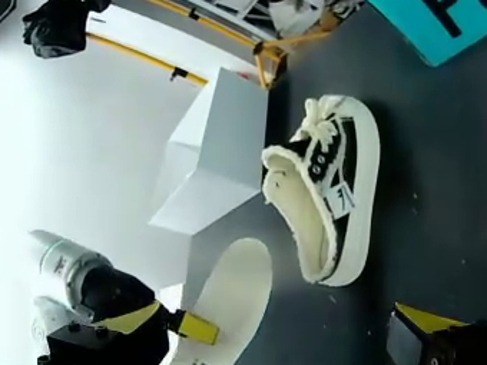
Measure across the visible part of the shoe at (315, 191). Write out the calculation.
Physical size ≈ 13.8 cm
Edge pixels: (262, 191), (374, 191)
Size in pixels = 374 - 262 = 112 px
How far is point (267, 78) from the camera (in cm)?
231.1
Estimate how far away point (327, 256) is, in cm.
33.3
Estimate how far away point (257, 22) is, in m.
2.293
